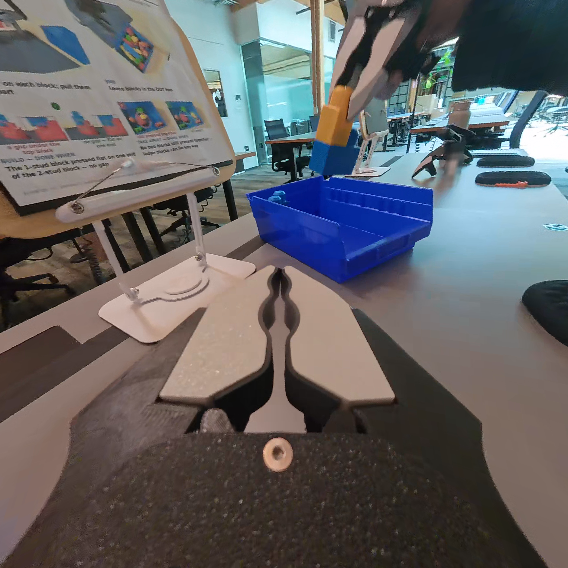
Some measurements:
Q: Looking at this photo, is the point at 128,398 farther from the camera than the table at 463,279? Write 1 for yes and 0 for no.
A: 0
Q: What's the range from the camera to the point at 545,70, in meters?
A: Estimated at 0.277 m.
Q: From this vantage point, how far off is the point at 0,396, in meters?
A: The point at 0,396 sits about 0.264 m away.
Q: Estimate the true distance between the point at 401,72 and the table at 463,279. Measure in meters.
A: 0.282 m
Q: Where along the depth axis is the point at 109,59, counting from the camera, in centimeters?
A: Somewhere near 29.0 cm.
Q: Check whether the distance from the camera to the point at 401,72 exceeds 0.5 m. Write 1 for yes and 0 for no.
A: 0
